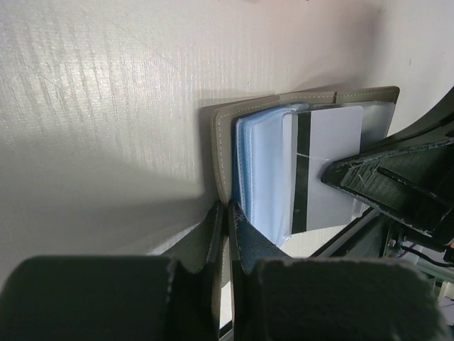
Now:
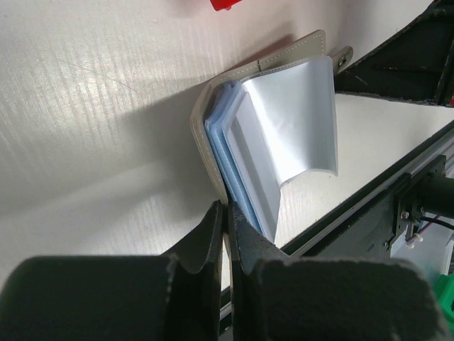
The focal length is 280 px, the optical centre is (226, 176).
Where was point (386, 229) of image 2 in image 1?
[374, 254]
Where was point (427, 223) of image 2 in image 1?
[404, 251]
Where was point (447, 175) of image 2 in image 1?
hidden
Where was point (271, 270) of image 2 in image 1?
on the gripper
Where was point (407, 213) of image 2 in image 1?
[394, 241]
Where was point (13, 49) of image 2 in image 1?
out of view
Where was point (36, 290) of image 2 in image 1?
on the gripper
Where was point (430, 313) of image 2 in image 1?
on the gripper
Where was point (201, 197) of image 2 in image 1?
hidden
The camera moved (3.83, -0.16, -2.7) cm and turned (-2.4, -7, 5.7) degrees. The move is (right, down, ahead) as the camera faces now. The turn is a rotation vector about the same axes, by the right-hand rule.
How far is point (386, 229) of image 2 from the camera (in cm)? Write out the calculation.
Same point in image 1: (374, 254)
Lens distortion: small
Corrected for the turn = (374, 254) rotated by (2.4, 7, -5.7) degrees = (426, 229)
Shift in x = 426 − 386 = 40 px
Pixels from centre = 426 − 226 = 200 px
Depth = (focal length × move right − pixels from centre × move ahead) / shift = (280 × 3.83 − 200 × (-2.7)) / 40 = (1072.4 − (-540)) / 40 = 1612.4 / 40 = 40.3 cm
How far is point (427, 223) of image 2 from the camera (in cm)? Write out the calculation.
Same point in image 1: (404, 251)
Lens distortion: too large to triangulate
Estimated depth ≈ 54.5 cm
